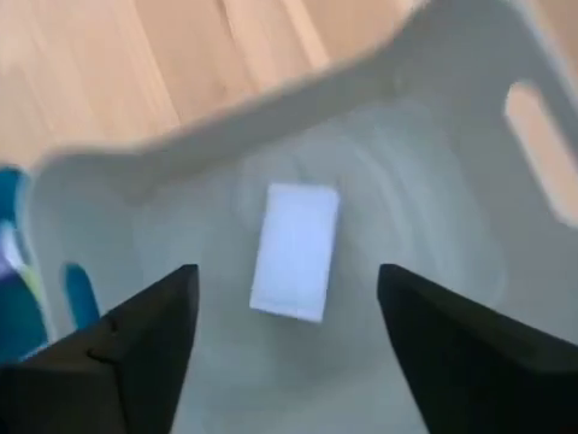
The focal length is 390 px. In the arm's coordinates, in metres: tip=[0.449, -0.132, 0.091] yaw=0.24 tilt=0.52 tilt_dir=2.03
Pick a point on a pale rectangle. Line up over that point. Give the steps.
Pale rectangle: pixel (294, 251)
Spot straight below the gripper: (300, 276)
Error right in the image ≈ -0.003 m
Error up in the image ≈ 0.013 m
Image right, in the arm's axes = (cos(yaw), sin(yaw)) = (cos(0.24), sin(0.24)) = (0.971, 0.238)
Image up, in the arm's axes = (-sin(yaw), cos(yaw)) = (-0.238, 0.971)
Move = error right × image right + error up × image up = -0.003 × (0.971, 0.238) + 0.013 × (-0.238, 0.971) = (-0.006, 0.012) m
New position = tip + move = (0.449, -0.132) + (-0.006, 0.012) = (0.443, -0.120) m
Length of the move = √((-0.006)² + 0.012²) = 0.013 m
Already lined up (within 0.02 m)? 0.013 < 0.02, so yes
